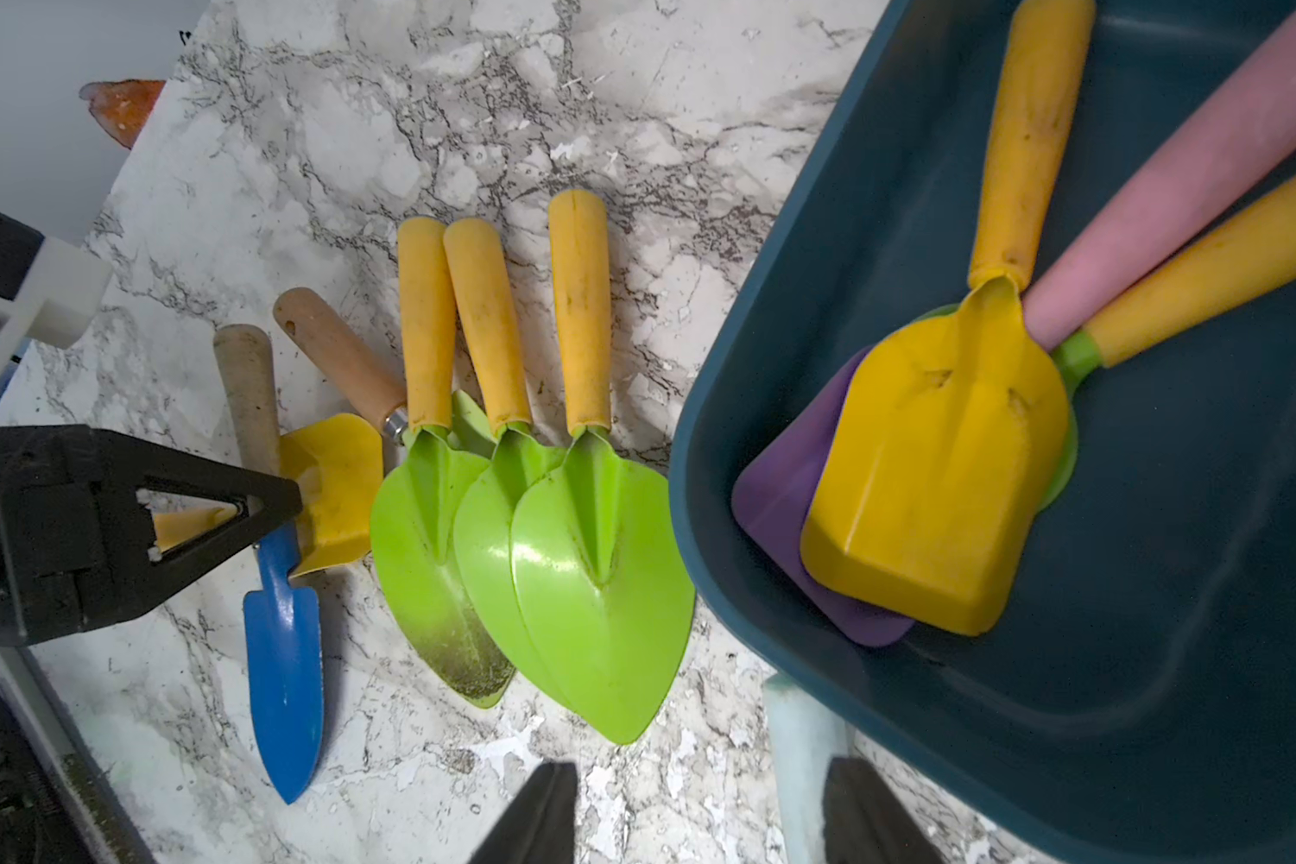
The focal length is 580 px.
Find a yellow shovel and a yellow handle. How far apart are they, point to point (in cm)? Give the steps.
Yellow shovel: pixel (954, 411), depth ≈ 16.9 cm
Yellow handle: pixel (1052, 22), depth ≈ 18.3 cm
Difference across the image ≈ 12.2 cm
Depth difference = 18.3 − 16.9 = 1.4 cm
Distance = √(difference across the image² + depth difference²) = √(12.2² + 1.4²) = 12.3 cm
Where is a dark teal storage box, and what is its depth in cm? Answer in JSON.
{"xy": [1191, 709], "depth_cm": 16.1}
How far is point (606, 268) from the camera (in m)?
0.241
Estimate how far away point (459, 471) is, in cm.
23.7
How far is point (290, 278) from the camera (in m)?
0.331
